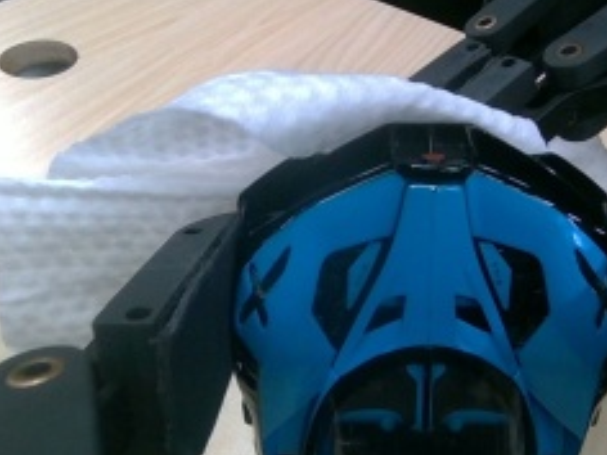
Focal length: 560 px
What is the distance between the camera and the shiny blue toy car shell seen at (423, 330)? Around 0.077 metres.
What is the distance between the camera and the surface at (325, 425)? Around 0.080 metres.
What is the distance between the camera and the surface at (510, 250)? Around 0.075 metres.
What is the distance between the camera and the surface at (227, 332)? Around 0.087 metres.
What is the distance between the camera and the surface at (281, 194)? Around 0.088 metres.
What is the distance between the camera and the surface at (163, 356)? Around 0.067 metres.
